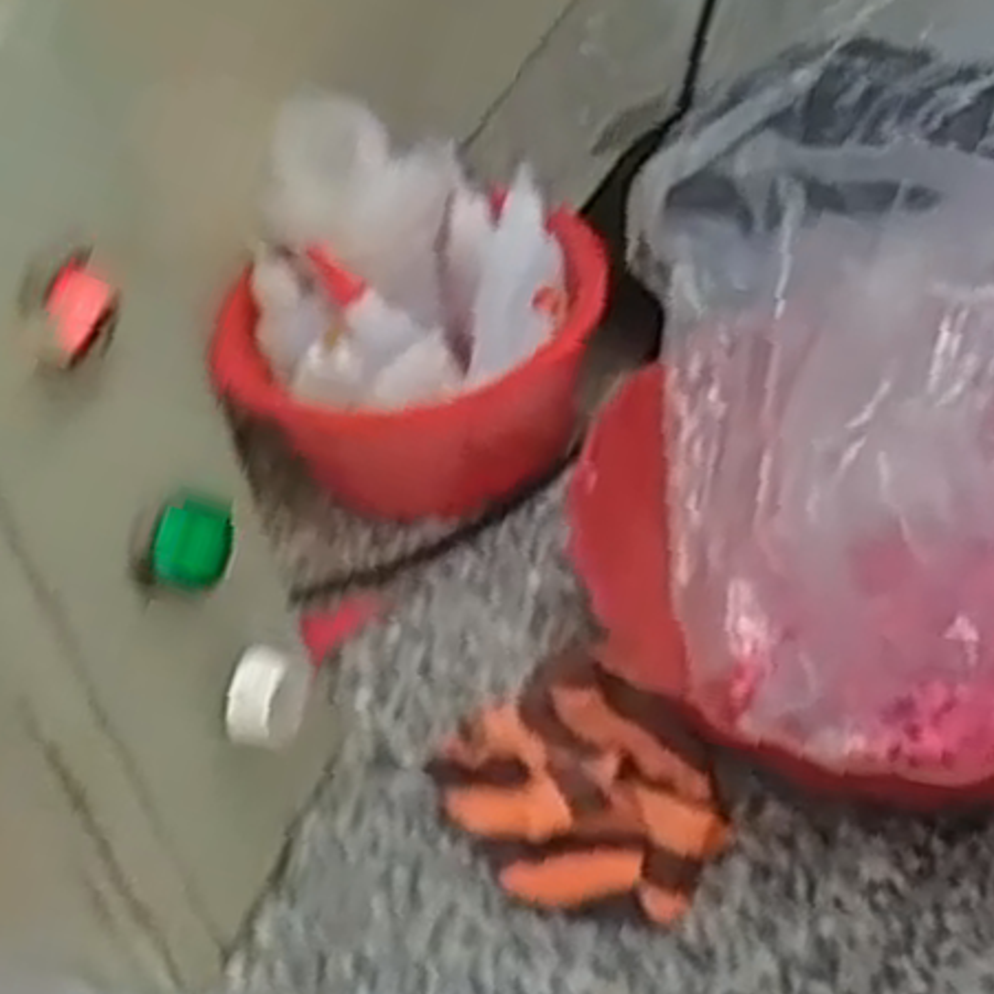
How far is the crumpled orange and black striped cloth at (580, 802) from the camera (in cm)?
54.9
